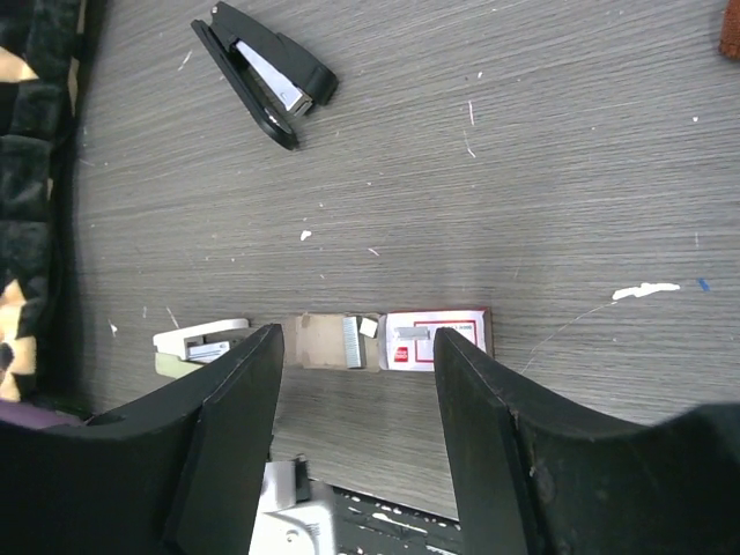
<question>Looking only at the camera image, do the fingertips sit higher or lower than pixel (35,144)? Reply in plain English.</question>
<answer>In the camera image, the fingertips appear lower than pixel (35,144).</answer>
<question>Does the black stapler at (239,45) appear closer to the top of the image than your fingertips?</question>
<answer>Yep.</answer>
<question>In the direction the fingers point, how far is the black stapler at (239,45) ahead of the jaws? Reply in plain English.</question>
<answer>Roughly 30.9 cm.</answer>
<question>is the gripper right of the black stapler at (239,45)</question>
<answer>Yep</answer>
